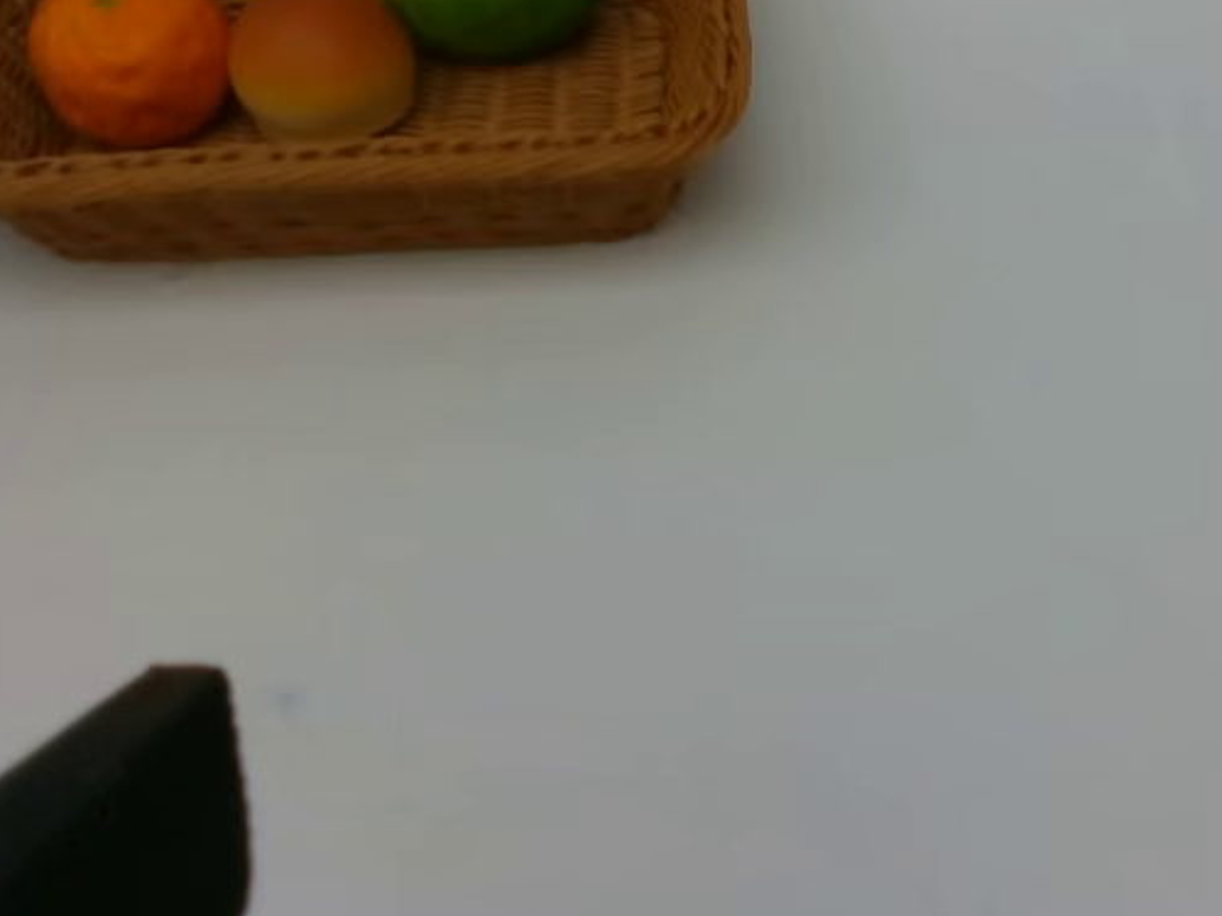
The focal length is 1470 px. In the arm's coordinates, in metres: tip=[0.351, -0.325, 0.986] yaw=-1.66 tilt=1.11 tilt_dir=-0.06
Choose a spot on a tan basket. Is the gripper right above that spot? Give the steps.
Tan basket: at (344, 209)
Going straight down, the gripper lands: below the image
Offset right in the image ≈ -0.152 m
Offset up in the image ≈ 0.318 m
Image right, in the arm's axes = (cos(yaw), sin(yaw)) = (cos(-1.66), sin(-1.66)) = (-0.089, -0.996)
Image up, in the arm's axes = (-sin(yaw), cos(yaw)) = (0.996, -0.089)
Move = offset right × image right + offset up × image up = -0.152 × (-0.089, -0.996) + 0.318 × (0.996, -0.089) = (0.330, 0.123) m
Target = tip + move = (0.351, -0.325) + (0.330, 0.123) = (0.681, -0.202) m
Distance to move = √(0.330² + 0.123²) = 0.352 m
Lined up (within 0.02 m)? 0.352 ≥ 0.02, so no
